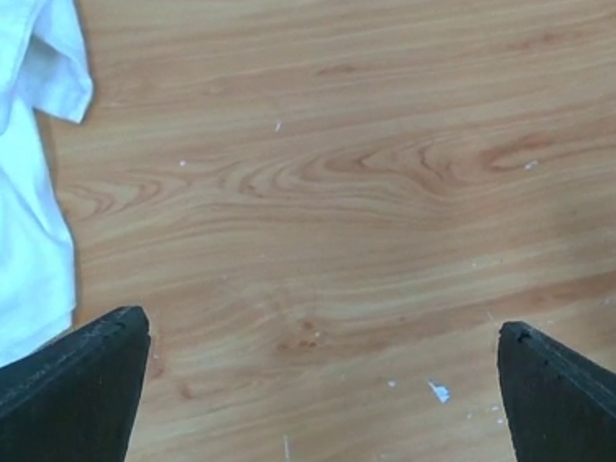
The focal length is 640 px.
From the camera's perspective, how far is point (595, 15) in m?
0.455

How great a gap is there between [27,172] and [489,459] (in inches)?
12.20

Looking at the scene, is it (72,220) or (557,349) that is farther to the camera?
(72,220)

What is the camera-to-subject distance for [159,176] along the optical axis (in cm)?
39.7

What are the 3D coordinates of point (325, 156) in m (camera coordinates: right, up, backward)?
(0.011, 0.047, -0.408)

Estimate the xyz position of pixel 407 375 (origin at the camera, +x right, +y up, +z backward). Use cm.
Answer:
(5.7, -8.4, -36.5)

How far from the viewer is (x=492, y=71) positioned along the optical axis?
43.5 cm

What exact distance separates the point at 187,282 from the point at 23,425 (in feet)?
0.944

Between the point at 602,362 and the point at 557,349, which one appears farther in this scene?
the point at 602,362

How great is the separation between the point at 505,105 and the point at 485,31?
0.058m

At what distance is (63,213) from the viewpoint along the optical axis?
1.264 ft

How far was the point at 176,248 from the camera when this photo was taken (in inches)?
15.06

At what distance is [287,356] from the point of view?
0.366 meters

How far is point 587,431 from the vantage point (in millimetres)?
96

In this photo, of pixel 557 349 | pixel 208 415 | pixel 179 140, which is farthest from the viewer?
pixel 179 140

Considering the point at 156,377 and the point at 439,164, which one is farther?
the point at 439,164

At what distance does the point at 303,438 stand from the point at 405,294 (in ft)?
0.336

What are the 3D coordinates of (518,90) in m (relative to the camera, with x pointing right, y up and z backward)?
(0.142, 0.094, -0.431)

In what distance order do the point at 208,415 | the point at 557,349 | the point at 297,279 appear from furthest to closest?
1. the point at 297,279
2. the point at 208,415
3. the point at 557,349

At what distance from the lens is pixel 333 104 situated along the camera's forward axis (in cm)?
42.0

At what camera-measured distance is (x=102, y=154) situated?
399 millimetres

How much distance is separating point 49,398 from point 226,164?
0.311 m

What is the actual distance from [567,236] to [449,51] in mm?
148
